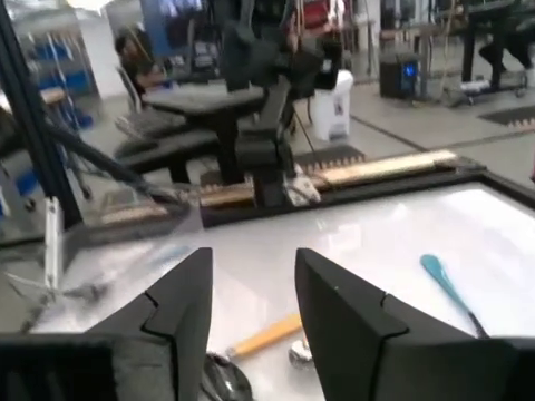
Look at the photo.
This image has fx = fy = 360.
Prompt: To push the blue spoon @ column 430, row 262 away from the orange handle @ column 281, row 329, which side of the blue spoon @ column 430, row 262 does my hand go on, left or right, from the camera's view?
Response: left

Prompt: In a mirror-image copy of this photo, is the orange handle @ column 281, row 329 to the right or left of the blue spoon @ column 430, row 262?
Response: right

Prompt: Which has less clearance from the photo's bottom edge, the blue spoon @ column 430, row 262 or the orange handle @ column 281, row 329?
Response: the orange handle

